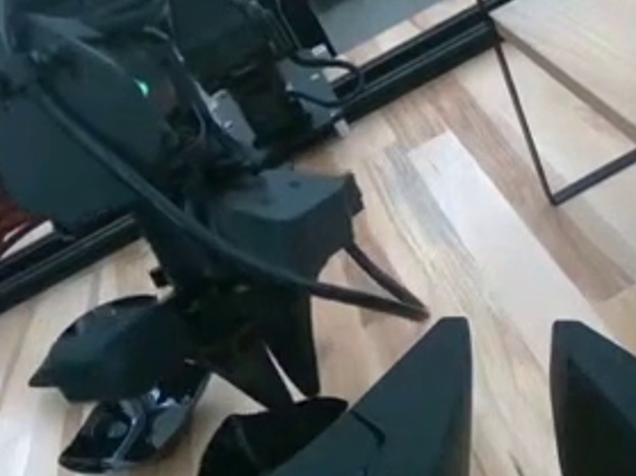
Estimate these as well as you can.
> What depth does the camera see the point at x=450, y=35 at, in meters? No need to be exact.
0.79 m.
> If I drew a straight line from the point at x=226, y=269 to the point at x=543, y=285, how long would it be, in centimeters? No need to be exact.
Roughly 21 cm in a straight line.
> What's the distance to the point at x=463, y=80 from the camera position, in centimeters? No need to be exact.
72 cm or so.
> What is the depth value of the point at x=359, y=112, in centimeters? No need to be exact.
Close to 77 cm.
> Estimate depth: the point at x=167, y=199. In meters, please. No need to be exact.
The point at x=167, y=199 sits about 0.33 m away.
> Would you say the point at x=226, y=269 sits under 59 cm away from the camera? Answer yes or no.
yes
